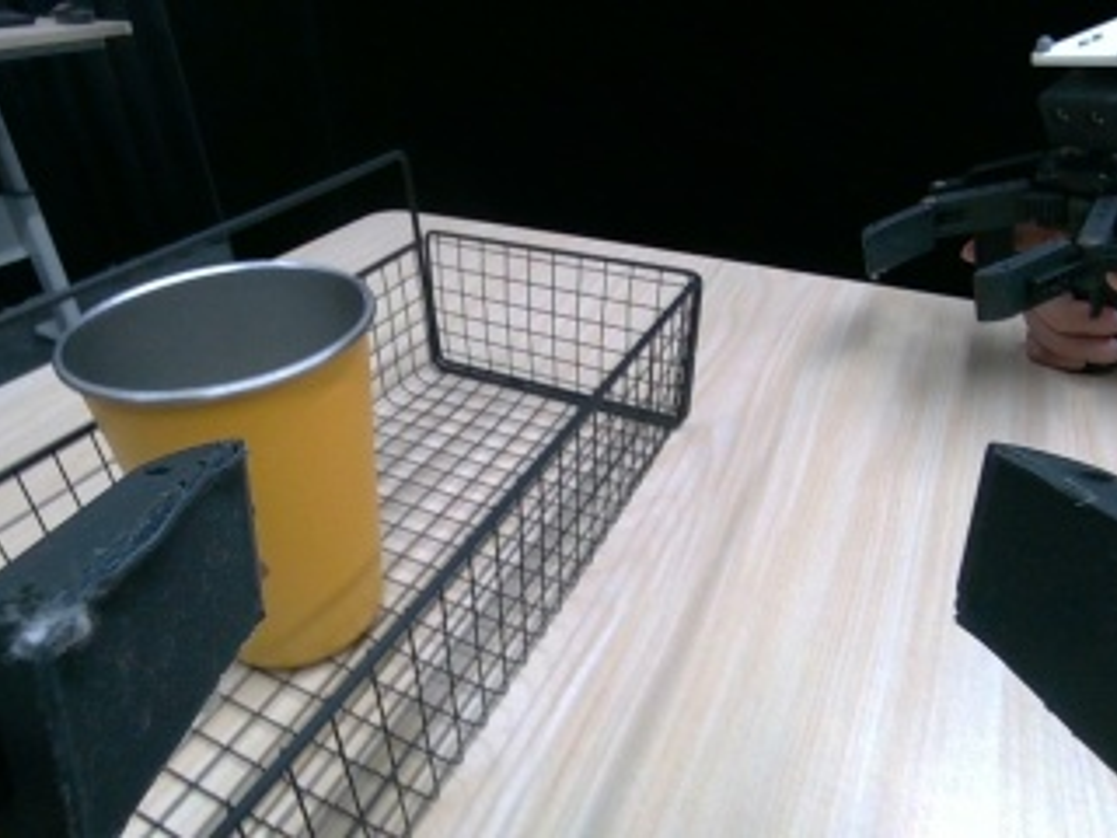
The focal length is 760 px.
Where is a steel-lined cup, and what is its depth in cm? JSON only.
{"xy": [225, 354], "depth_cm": 25.4}
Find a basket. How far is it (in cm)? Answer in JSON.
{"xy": [532, 340], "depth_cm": 45.1}
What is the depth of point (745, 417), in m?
0.374
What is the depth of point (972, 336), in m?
0.439
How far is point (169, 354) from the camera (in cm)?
24.3
